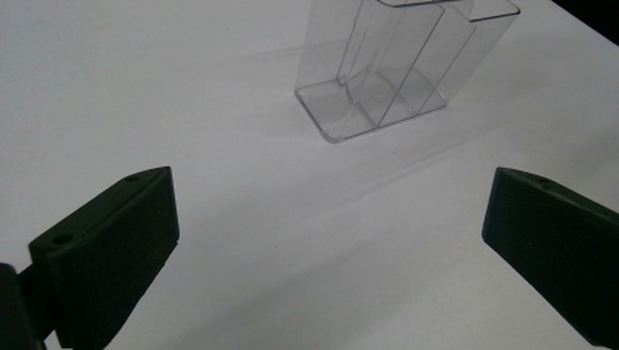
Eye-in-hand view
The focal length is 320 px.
how about the surface at (275, 253), is it farther than 0.072 metres from the camera
Yes.

In this image, which is closer: the surface at (421, 29) or the surface at (435, 101)?
The surface at (421, 29) is closer.

Give me the range from the camera to the surface at (408, 31). Roughly is fine.
It's roughly 0.16 metres from the lens.

distance from camera to the surface at (438, 213)? Roughly is fine.
I'd estimate 0.21 metres.

So is the surface at (83, 92) further from the camera than 0.3 metres, would you say?
No.

I want to know how far the surface at (594, 143) is from the camera. Roughly is fine.
Approximately 0.29 metres.

Give an estimate of the distance between the surface at (435, 101) and the surface at (421, 29). Roughly is fine.
The distance is about 0.10 metres.

